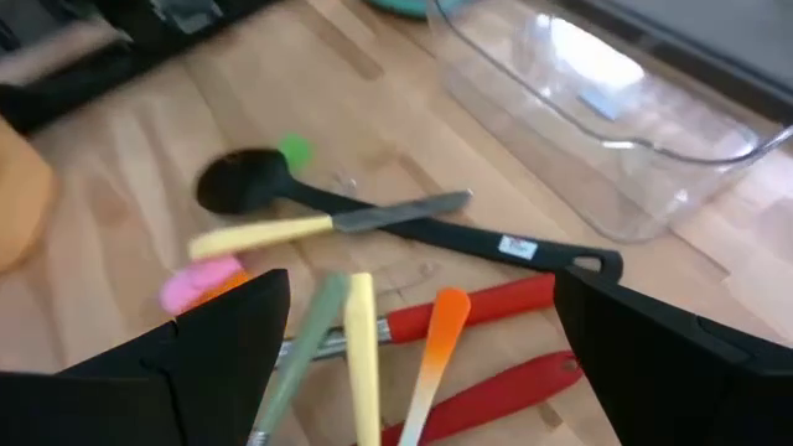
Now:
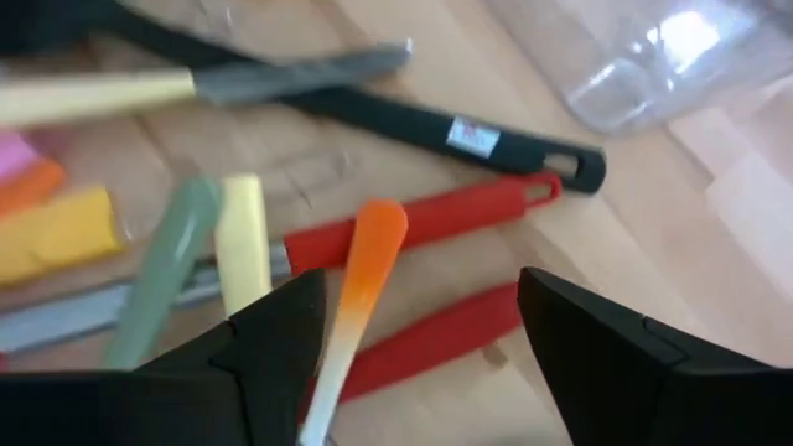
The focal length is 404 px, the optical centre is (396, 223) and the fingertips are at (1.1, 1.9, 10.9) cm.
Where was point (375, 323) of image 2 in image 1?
[450, 380]
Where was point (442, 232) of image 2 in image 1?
[498, 313]
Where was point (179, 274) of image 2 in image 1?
[318, 336]
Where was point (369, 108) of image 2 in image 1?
[442, 231]
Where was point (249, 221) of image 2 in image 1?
[365, 300]
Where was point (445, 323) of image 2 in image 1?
[504, 381]
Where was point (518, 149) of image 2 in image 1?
[552, 254]
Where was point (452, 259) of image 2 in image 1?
[508, 334]
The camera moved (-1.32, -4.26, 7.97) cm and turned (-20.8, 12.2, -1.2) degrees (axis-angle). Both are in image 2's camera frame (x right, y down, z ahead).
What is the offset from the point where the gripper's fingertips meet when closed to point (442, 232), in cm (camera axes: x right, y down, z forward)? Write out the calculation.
In image 1: (498, 313)
Lens distortion: small
Without the rotation = (498, 313) rotated by (20.8, -12.2, 1.2) degrees = (408, 165)
Parallax in y = 165 - 232 = -67 px
Pixels from centre = 165 - 223 = -58 px
Depth = (focal length * move down - pixels from centre * move ahead) / parallax = (404 * (-4.26) - (-58) * 7.97) / (-67) = (-1721.04 - (-462.26)) / (-67) = -1258.78 / (-67) = 18.8 cm
Right of the camera = (x - centre x) * depth / focal length = (442 - 396) * 18.8 / 404 = 2.1 cm
Down from the camera = (y - centre y) * depth / focal length = (232 - 223) * 18.8 / 404 = 0.4 cm
Offset = (right, down, depth) - fingertips = (2.1, 0.4, 18.8) - (1.1, 1.9, 10.9) = (1.0, -1.5, 7.9) cm
Between the fingers? no
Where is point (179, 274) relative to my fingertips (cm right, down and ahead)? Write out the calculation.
In image 1: (318, 336)
Lens distortion: small
Without the rotation = (318, 336) rotated by (20.8, -12.2, 1.2) degrees = (226, 186)
Parallax in y = 186 - 274 = -88 px
Pixels from centre = 186 - 223 = -37 px
Depth = (focal length * move down - pixels from centre * move ahead) / parallax = (404 * (-4.26) - (-37) * 7.97) / (-88) = (-1721.04 - (-294.89)) / (-88) = -1426.15 / (-88) = 16.2 cm
Right of the camera = (x - centre x) * depth / focal length = (179 - 396) * 16.2 / 404 = -8.7 cm
Down from the camera = (y - centre y) * depth / focal length = (274 - 223) * 16.2 / 404 = 2.0 cm
Offset = (right, down, depth) - fingertips = (-8.7, 2.0, 16.2) - (1.1, 1.9, 10.9) = (-9.8, 0.1, 5.3) cm
Between the fingers? no
